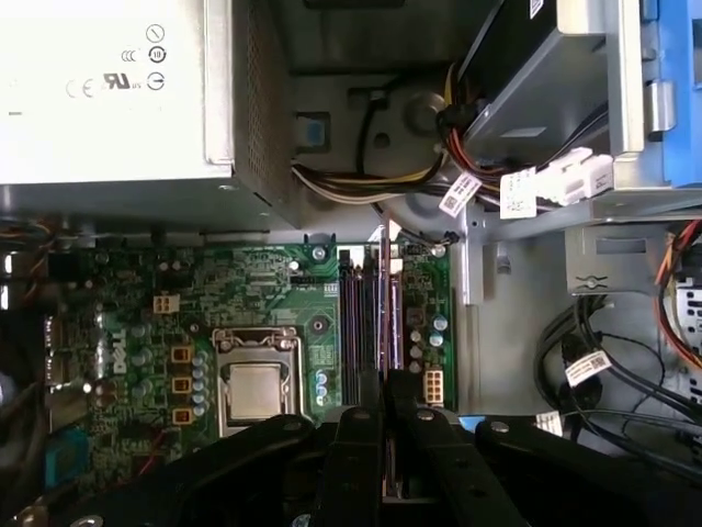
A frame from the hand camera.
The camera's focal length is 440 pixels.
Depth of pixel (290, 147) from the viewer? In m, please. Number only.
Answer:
0.245
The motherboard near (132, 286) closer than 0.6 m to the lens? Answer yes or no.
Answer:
yes
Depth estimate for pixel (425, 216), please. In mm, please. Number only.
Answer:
274
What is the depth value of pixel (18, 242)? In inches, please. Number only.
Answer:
8.2
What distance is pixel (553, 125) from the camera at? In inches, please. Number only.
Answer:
7.7
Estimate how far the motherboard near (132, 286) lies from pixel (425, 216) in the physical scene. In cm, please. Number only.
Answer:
18.5
